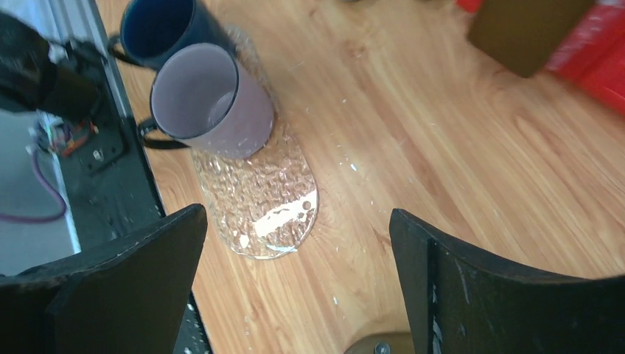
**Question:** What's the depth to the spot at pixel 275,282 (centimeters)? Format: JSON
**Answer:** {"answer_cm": 31.0}

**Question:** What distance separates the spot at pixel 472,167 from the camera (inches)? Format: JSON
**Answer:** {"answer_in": 10.9}

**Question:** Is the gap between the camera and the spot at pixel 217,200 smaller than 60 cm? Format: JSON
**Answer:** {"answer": true}

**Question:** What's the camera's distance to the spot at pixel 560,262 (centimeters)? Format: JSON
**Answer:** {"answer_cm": 24.6}

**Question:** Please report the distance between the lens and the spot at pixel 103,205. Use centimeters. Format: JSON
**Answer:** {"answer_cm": 38.6}

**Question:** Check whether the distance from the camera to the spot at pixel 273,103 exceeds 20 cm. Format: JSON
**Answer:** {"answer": true}

